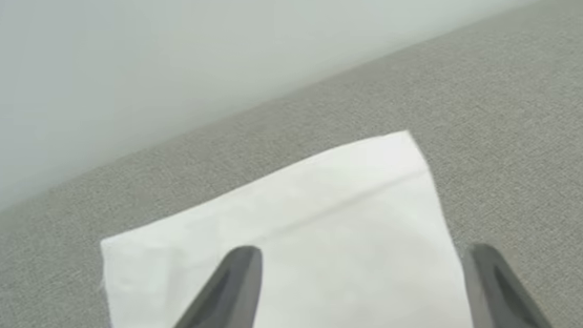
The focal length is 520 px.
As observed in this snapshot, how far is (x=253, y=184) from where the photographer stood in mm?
328

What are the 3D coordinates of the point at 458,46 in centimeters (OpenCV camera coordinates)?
(14.5, -10.2, 44.3)

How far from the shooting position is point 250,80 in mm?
468

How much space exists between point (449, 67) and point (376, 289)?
0.741ft

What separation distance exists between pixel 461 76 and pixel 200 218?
0.231m

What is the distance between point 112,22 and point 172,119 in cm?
8.8

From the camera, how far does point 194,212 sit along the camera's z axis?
320 millimetres

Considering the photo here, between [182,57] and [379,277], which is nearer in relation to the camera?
[379,277]

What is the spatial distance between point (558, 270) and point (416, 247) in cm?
7.8

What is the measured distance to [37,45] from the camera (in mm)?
386

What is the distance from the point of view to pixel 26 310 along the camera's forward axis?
0.931 feet

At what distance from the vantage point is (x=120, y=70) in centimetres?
41.9

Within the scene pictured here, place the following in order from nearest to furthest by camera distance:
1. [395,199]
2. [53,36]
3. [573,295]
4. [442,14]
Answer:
[573,295] < [395,199] < [53,36] < [442,14]

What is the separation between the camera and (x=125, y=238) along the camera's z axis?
308 mm

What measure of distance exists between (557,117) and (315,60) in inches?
8.70

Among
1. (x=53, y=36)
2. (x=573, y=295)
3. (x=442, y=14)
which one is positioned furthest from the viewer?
(x=442, y=14)

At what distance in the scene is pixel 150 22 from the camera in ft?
1.340

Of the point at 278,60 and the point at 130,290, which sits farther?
the point at 278,60

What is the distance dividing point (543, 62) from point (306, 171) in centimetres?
22.6

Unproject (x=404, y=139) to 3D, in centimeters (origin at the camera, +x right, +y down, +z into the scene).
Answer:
(7.3, -1.7, 32.8)

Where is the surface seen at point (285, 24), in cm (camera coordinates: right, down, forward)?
(-0.2, -11.4, 45.2)

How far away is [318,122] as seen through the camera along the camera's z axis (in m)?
0.383

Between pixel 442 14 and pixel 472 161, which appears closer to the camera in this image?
pixel 472 161
